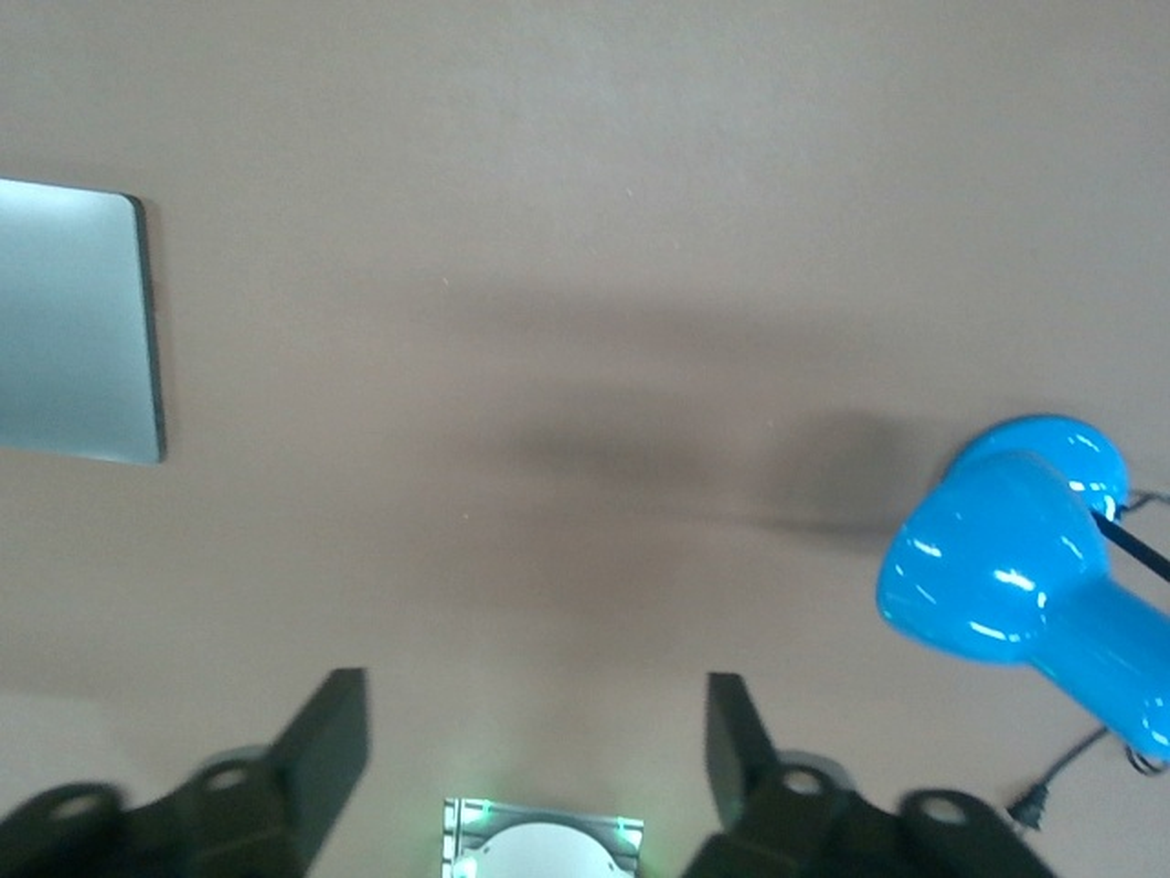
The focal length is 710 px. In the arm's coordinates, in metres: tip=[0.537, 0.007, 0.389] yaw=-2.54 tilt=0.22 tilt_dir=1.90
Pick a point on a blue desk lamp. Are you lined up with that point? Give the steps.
Blue desk lamp: at (997, 577)
Spot straight below the gripper: (599, 354)
Offset right in the picture ≈ 0.189 m
Offset up in the picture ≈ -0.053 m
Picture right, in the arm's axes = (cos(yaw), sin(yaw)) = (cos(-2.54), sin(-2.54)) = (-0.824, -0.566)
Picture up, in the arm's axes = (-sin(yaw), cos(yaw)) = (0.566, -0.824)
Move = offset right * picture right + offset up * picture up = 0.189 * (-0.824, -0.566) + (-0.053) * (0.566, -0.824) = (-0.186, -0.063) m
New position = tip + move = (0.537, 0.007) + (-0.186, -0.063) = (0.351, -0.056) m
Distance to move = sqrt((-0.186)^2 + (-0.063)^2) = 0.196 m
Lined up (within 0.02 m)? 0.196 >= 0.02, so no
